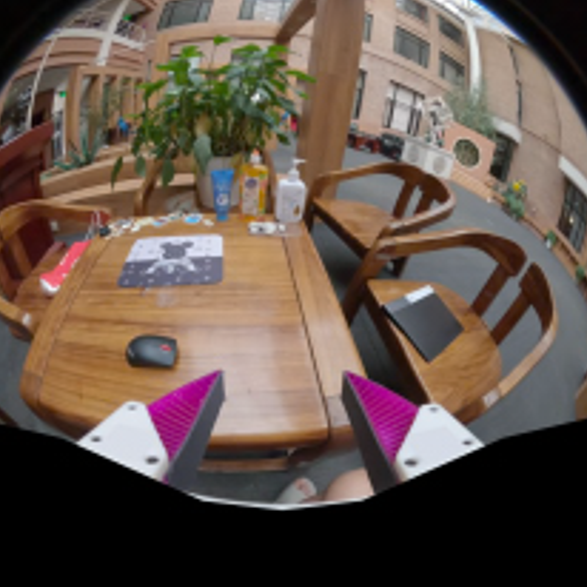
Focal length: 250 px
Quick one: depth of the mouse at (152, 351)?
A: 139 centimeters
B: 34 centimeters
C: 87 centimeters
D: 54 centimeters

B

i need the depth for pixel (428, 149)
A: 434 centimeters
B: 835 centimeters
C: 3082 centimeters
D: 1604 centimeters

A

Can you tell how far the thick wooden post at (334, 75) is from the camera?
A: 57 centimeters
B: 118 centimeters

B

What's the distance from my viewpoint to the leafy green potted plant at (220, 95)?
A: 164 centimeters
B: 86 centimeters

B

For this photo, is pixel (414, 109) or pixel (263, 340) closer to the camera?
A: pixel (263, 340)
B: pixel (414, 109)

A

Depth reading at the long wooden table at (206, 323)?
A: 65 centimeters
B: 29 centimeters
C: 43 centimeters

C

